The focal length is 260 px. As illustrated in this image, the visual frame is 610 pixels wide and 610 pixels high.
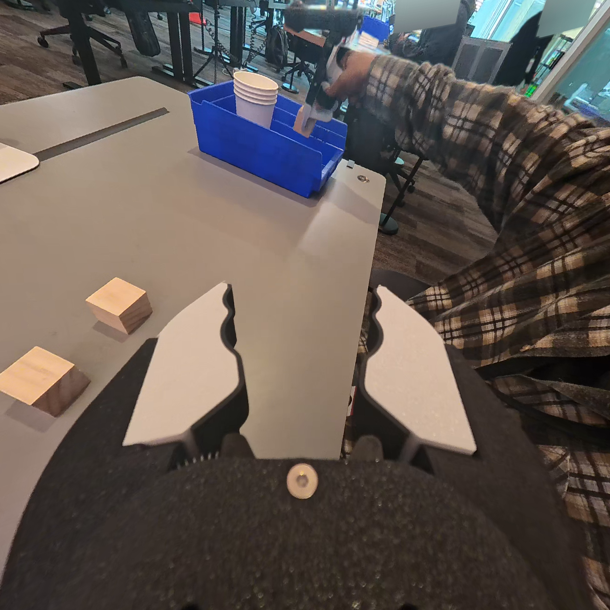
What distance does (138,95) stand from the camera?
2.123 feet

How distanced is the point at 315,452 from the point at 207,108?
60.0 centimetres

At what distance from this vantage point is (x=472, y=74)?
52.29 inches

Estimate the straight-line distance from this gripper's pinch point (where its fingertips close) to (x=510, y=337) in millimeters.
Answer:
318

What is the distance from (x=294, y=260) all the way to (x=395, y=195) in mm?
2346

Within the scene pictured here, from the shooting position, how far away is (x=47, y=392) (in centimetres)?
20.9

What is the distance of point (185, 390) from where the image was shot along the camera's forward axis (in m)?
0.070

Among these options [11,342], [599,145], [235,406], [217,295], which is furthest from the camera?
[599,145]

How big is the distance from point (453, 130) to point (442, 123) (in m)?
0.024

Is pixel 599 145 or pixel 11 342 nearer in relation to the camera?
pixel 11 342

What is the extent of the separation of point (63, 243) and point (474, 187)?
0.629m

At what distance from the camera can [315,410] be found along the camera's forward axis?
29.2cm

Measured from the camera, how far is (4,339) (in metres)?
0.255

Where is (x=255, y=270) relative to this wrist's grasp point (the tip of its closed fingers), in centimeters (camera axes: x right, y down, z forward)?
(-7.6, -4.4, 25.3)

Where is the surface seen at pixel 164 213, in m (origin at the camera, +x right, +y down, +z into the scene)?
(-0.231, -0.151, 0.421)

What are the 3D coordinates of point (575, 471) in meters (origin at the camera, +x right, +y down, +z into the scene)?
(0.257, 0.158, 0.243)

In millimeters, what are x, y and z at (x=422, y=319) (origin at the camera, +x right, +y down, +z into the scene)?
(46, 6, 101)

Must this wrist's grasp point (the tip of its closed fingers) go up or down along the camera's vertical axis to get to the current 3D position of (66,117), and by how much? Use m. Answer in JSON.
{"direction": "up", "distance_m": 0.365}

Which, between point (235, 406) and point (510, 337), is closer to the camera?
point (235, 406)

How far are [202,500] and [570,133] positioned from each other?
532 millimetres

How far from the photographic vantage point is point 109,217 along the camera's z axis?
1.262ft

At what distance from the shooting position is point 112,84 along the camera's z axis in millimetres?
647

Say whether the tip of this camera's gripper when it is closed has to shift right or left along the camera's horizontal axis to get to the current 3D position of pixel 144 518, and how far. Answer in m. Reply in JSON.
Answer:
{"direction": "left", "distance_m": 0.027}

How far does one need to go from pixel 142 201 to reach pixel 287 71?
193.74 inches

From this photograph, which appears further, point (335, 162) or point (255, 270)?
point (335, 162)

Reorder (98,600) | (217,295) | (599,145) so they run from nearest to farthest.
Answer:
(98,600) → (217,295) → (599,145)

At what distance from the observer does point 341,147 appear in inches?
25.17
